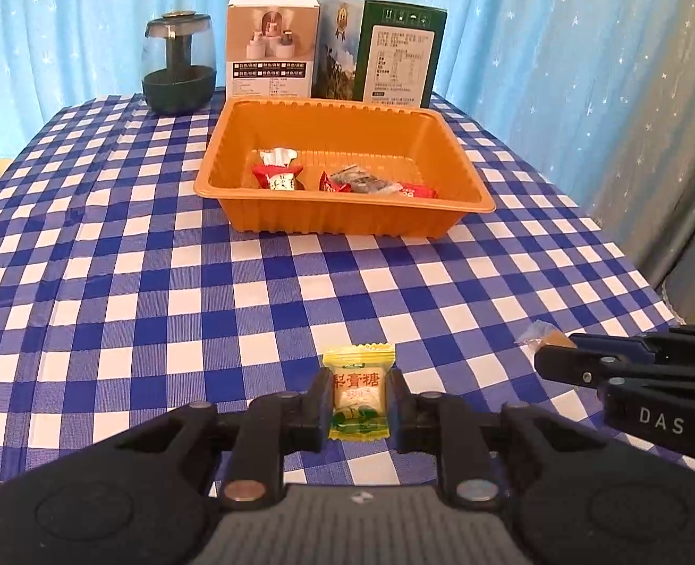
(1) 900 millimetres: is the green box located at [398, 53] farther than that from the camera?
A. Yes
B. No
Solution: B
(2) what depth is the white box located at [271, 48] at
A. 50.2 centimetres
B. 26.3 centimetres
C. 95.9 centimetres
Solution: A
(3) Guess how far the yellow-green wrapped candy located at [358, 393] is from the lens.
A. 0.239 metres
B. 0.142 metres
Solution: B
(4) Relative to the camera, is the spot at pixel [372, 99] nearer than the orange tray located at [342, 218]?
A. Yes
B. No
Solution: B
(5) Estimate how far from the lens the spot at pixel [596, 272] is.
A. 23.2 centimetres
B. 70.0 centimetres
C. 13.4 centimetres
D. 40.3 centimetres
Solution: D
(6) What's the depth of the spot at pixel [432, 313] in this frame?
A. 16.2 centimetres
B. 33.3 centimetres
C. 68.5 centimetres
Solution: B
